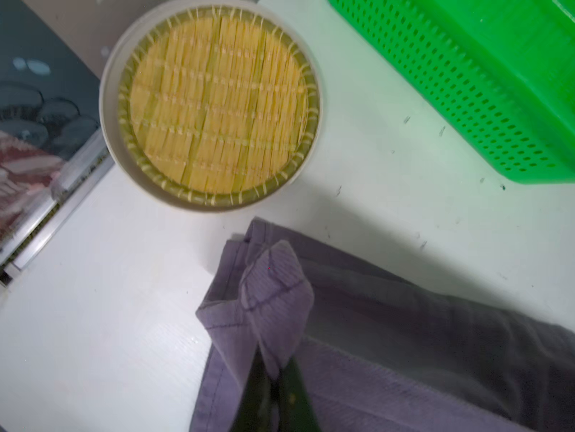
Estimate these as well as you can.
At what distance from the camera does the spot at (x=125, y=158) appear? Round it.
20 cm
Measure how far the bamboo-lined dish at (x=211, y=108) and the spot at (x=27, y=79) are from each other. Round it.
15 cm
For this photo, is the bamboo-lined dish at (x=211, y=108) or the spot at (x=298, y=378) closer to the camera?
the spot at (x=298, y=378)
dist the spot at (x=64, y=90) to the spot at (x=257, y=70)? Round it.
18 cm
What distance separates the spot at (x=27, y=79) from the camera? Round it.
18 cm
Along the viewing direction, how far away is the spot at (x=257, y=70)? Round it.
23 cm
